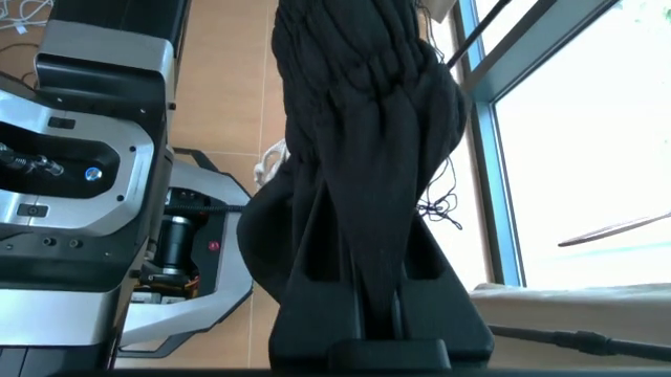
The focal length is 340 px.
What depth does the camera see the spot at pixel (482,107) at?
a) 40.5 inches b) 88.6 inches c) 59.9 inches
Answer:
c
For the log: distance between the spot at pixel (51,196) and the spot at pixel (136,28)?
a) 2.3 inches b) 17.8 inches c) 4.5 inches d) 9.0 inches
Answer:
d
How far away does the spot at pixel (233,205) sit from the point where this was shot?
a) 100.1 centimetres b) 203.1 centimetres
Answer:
a
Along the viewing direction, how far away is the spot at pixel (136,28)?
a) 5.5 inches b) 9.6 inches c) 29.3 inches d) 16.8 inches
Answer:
d
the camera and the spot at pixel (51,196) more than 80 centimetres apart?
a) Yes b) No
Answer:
b
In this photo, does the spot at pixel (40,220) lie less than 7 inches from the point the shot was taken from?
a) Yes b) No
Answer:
b
